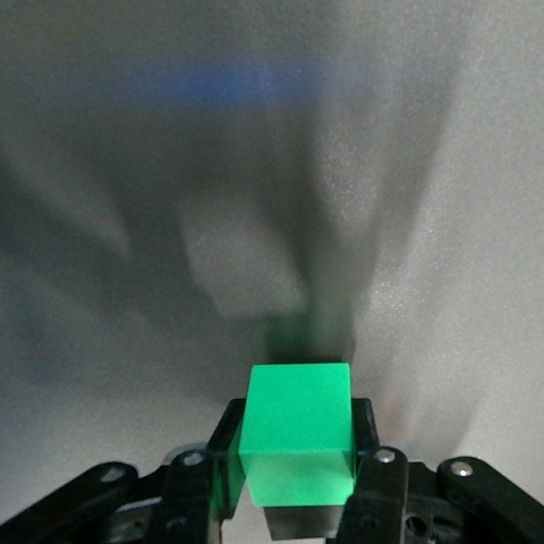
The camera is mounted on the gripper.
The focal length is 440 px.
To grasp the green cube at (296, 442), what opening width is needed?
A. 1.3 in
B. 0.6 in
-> A
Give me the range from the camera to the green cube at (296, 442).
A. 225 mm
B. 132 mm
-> B
